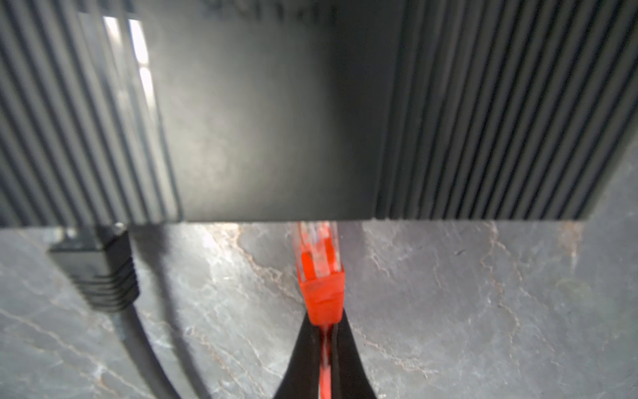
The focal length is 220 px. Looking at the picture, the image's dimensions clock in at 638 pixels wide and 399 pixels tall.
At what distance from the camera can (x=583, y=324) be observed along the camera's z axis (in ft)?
0.381

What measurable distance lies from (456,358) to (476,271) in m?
0.057

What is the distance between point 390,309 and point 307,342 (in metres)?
0.044

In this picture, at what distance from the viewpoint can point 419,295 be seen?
0.317 feet

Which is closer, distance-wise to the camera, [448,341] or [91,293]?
[91,293]

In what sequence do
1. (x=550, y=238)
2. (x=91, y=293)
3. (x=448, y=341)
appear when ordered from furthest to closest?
(x=448, y=341), (x=550, y=238), (x=91, y=293)

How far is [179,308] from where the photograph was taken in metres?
0.088

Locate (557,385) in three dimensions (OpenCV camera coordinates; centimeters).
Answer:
(14.7, 11.4, 14.0)

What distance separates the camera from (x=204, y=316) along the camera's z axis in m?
0.091

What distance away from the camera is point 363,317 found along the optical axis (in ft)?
0.325

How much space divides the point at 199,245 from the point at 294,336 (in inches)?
2.27

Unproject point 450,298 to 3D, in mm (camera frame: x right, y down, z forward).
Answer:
(57, 44, 99)

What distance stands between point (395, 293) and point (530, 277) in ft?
0.199

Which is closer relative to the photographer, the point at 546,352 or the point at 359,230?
the point at 359,230

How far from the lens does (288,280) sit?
8.7 centimetres

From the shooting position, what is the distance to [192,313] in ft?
0.294

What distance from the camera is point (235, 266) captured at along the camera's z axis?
0.270ft
